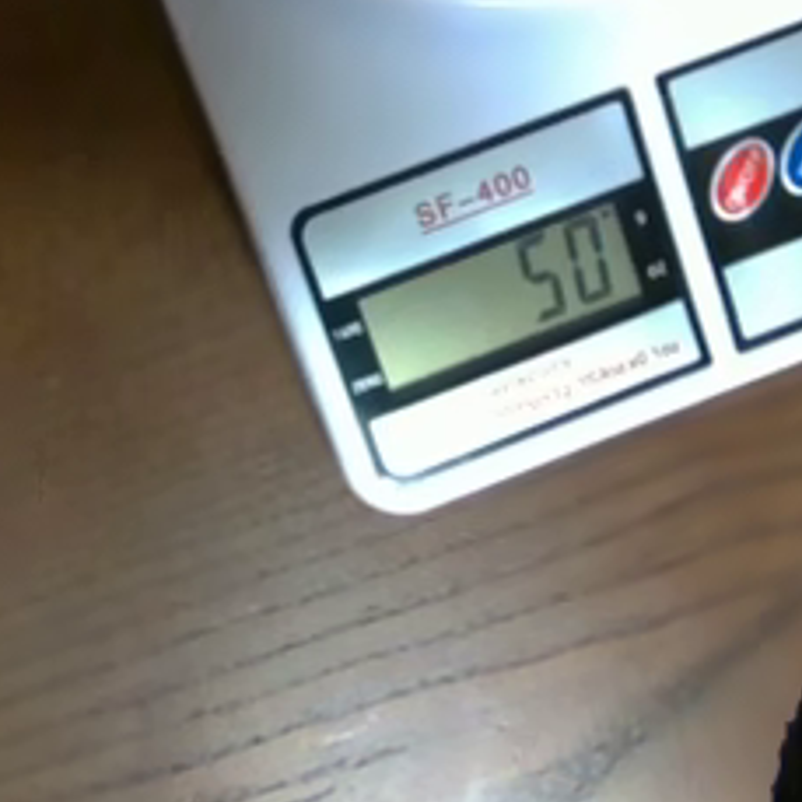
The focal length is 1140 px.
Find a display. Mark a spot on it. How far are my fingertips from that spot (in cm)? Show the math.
Where the fingertips would meet: at (253, 737), depth ≈ 9.5 cm
Display: at (548, 278), depth ≈ 21.2 cm
Ahead = object depth - fingertip depth = 21.2 - 9.5 = 11.7 cm
Right of the fingertips ≈ 5.4 cm
Down from the fingertips ≈ -4.4 cm
Distance = sqrt(ahead^2 + right^2 + down^2) = sqrt(11.7^2 + 5.4^2 + (-4.4)^2) = 13.6 cm
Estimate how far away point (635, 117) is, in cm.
21.0
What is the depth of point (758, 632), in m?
0.24
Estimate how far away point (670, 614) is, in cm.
23.5
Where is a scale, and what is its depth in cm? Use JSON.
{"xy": [632, 124], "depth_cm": 21.0}
